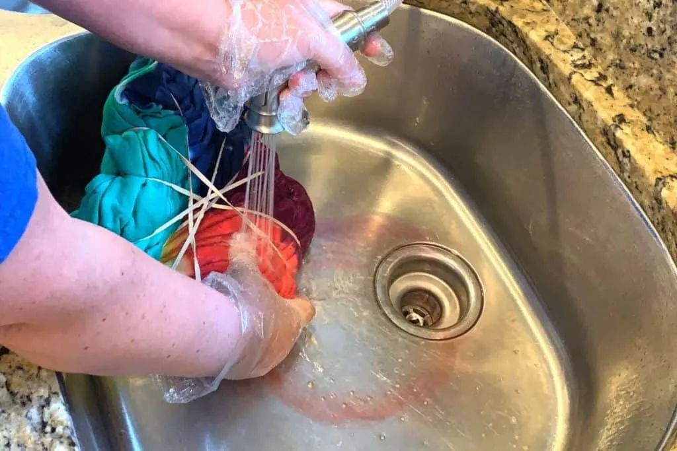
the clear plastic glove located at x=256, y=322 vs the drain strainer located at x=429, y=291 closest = The clear plastic glove.
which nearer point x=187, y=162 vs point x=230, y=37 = Point x=230, y=37.
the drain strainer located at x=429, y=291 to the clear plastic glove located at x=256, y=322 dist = 23.0 cm.
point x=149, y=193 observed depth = 82.8 cm.
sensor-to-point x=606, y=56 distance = 86.4 cm.
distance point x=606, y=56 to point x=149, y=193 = 41.6 cm.
